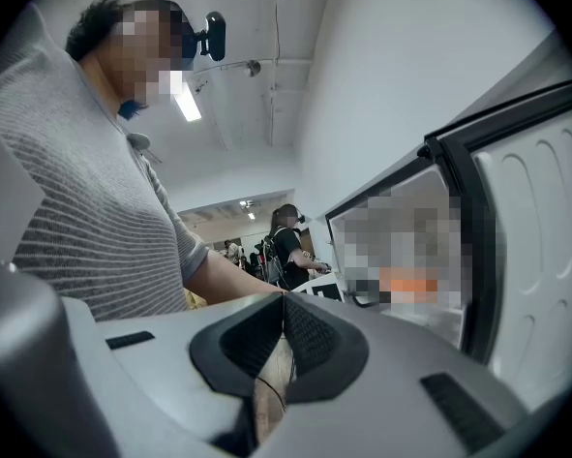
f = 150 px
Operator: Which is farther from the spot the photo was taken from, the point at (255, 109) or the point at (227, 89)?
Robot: point at (255, 109)
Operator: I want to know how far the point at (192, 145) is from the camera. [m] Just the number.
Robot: 2.2
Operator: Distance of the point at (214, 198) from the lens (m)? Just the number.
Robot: 2.5
